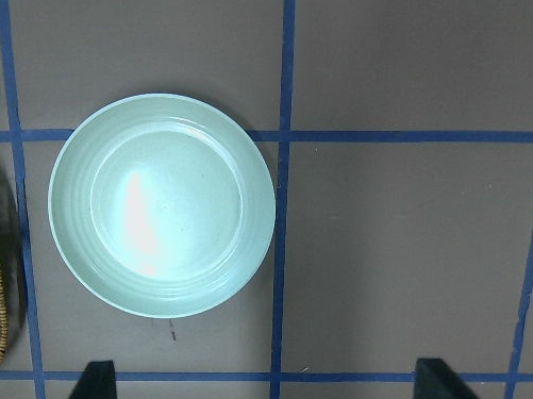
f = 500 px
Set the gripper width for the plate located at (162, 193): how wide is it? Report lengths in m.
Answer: Around 0.198m across.
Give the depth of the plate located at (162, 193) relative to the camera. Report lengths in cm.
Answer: Looks like 45.0cm.
